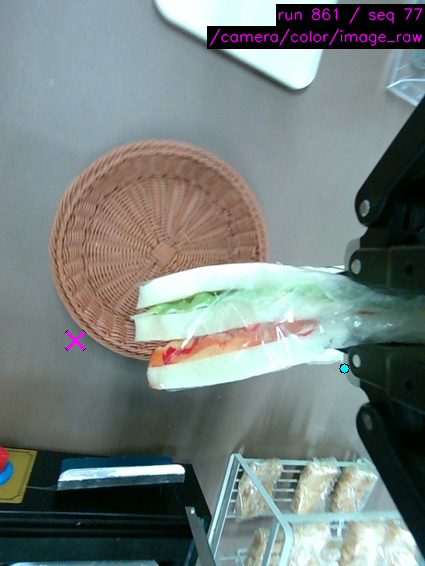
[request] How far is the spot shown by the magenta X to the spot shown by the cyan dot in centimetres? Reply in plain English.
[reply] A string stretched from the spot shown by the magenta X to the spot shown by the cyan dot would measure 43.7 cm.
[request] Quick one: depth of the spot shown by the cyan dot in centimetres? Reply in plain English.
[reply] The picture puts the spot shown by the cyan dot at a depth of 12.5 cm.
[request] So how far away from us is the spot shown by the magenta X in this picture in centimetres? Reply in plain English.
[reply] The depth of the spot shown by the magenta X is 48.3 cm.
